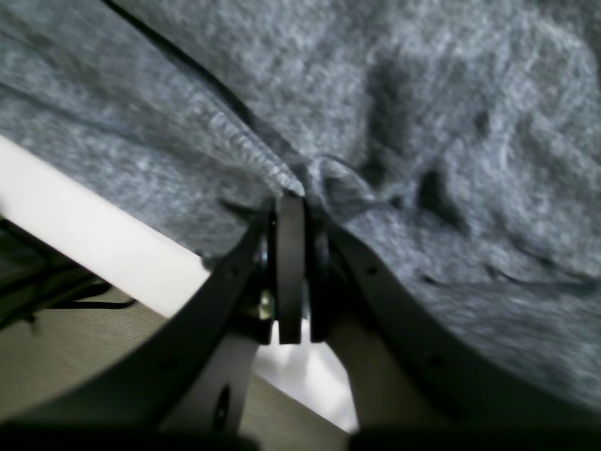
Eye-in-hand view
Let me know the depth of the point at (497, 67). (in inches) Spell it out.
Answer: Five inches
Is the point at (50, 72) more distant from the camera than 4 inches? Answer yes or no.
Answer: Yes
Determine whether the point at (565, 37) or the point at (263, 225) is closer to the camera.
Answer: The point at (263, 225)
Checking: how far is the point at (497, 67) from the point at (130, 247)? (in inches) Spell it out.
Answer: Eight inches
Find the distance between the point at (130, 247) and the camera. (in inches) Spell it out.
Answer: Seven inches
I'd like the distance from the camera to the point at (35, 213). (in inches) Spell it out.
Answer: Seven inches
